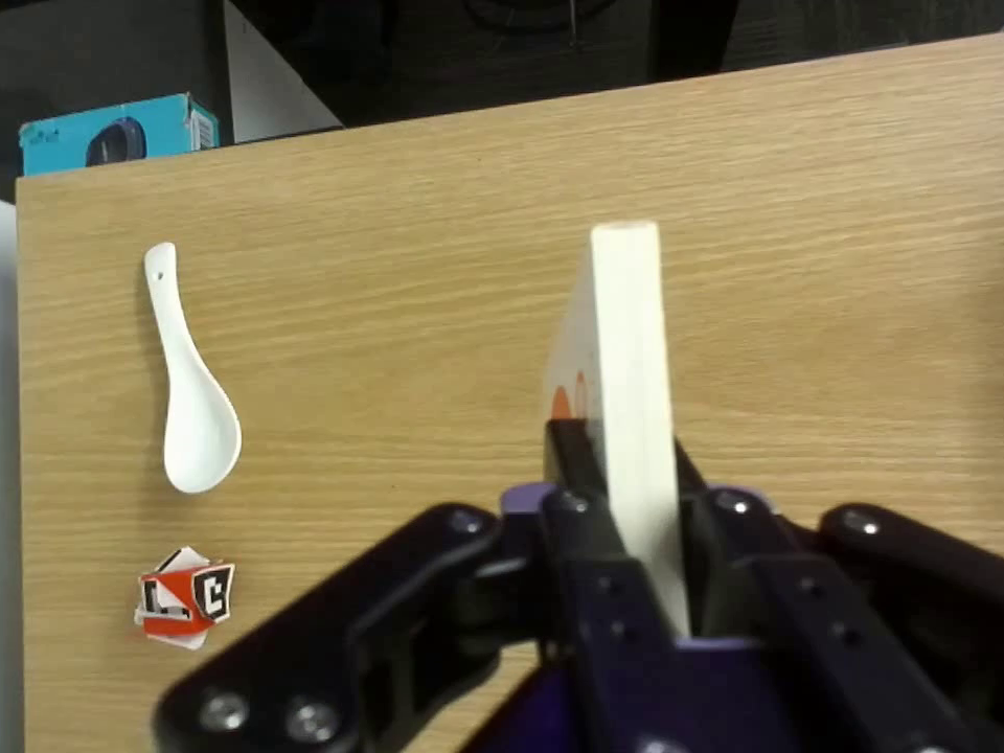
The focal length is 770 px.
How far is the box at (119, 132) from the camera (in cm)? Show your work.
Real span ≈ 16.7 cm
Opposite edges: (21, 147), (216, 118)
Span in pixels = √((216 − 21)² + (147 − 118)²) = 197 px
Depth = focal length × real span / span in pixels = 770 × 16.7 / 197 = 65.3 cm
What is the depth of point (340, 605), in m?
0.101
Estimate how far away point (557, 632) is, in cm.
10.3
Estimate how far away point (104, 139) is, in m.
0.639
